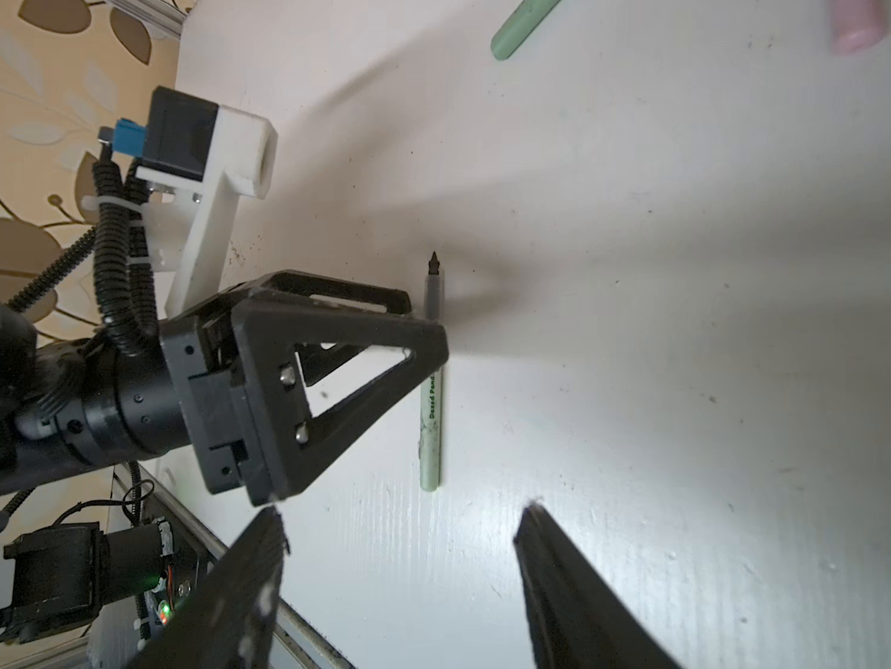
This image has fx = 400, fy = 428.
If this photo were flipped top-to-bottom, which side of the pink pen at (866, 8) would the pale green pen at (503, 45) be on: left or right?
left
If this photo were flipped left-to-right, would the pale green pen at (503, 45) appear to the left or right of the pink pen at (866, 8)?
right
